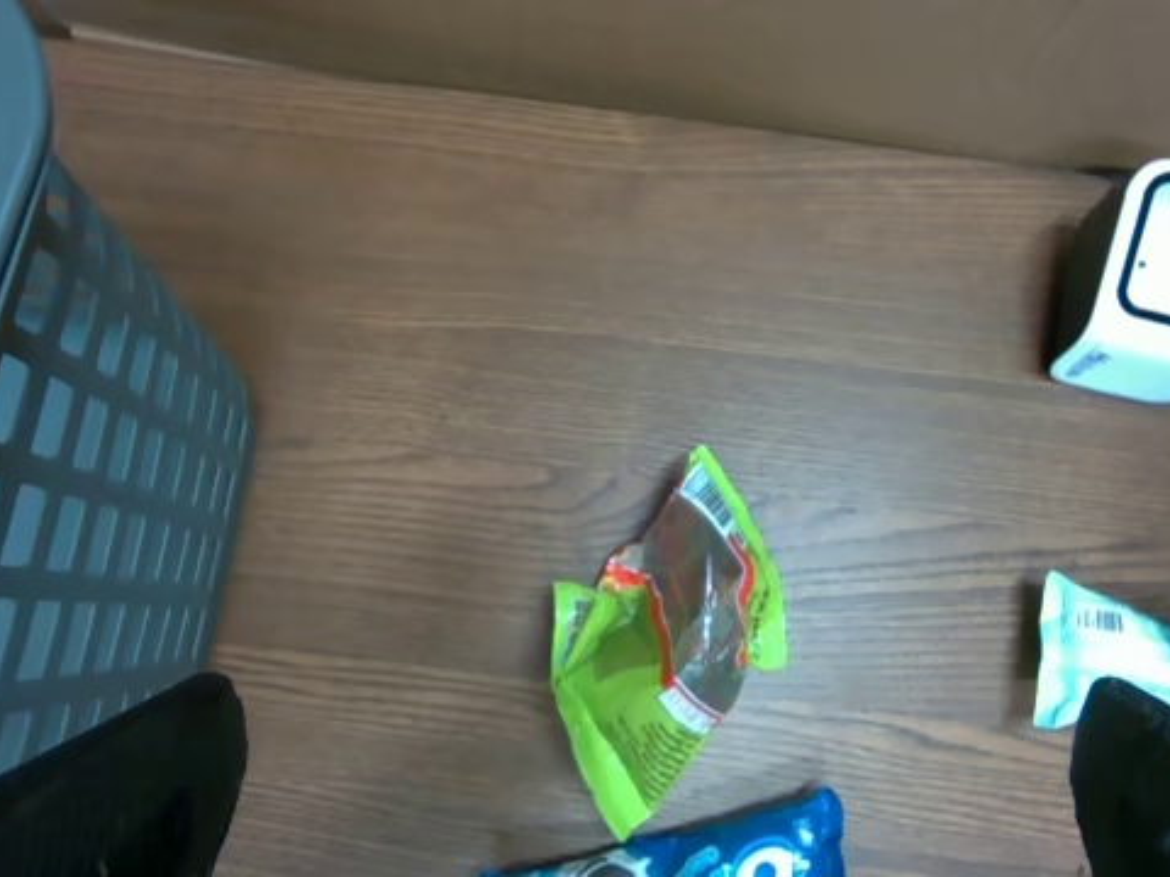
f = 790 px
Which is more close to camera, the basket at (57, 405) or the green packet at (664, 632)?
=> The basket
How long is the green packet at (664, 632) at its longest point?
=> Roughly 14.5cm
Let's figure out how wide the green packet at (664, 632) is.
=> Roughly 10.2cm
